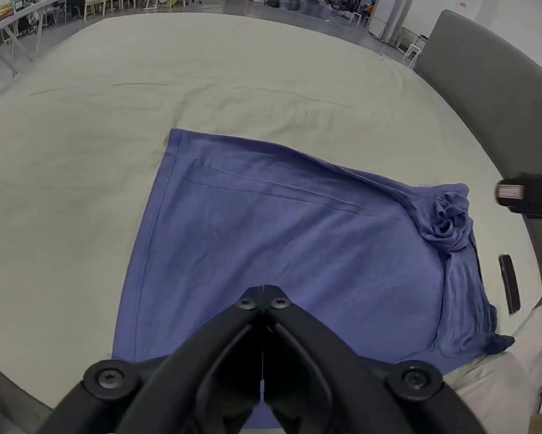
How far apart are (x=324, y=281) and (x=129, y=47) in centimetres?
80.7

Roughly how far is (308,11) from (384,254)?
6.356 m

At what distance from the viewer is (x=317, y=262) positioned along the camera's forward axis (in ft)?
0.835

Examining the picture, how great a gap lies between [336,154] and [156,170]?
28.7cm

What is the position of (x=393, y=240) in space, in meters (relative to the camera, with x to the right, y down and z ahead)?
(0.181, 0.038, 0.296)

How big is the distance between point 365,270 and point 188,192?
0.245 meters

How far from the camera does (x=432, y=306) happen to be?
254 millimetres

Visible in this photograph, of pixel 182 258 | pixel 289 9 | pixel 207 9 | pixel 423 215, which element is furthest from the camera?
pixel 289 9

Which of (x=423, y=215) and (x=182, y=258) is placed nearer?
(x=182, y=258)

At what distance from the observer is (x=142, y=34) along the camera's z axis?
519 millimetres

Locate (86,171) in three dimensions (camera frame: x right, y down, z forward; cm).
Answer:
(-26.5, -5.7, 23.7)

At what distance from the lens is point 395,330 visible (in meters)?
0.232

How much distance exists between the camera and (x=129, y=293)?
0.189 m

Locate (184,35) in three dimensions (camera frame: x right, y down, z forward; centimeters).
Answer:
(-29.5, -61.5, 53.9)

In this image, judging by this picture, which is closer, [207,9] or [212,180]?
[212,180]

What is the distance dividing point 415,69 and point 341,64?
87.1 centimetres

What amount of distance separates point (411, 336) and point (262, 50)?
77.9 cm

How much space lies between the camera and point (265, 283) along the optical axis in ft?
0.754

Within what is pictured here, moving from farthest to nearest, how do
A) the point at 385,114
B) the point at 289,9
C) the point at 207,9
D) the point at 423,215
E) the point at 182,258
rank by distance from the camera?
the point at 289,9, the point at 207,9, the point at 385,114, the point at 423,215, the point at 182,258

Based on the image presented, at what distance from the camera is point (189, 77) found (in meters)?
0.393

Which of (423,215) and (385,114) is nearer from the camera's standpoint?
(423,215)

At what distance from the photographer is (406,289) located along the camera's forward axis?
0.847 ft

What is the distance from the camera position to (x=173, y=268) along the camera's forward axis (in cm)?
21.4
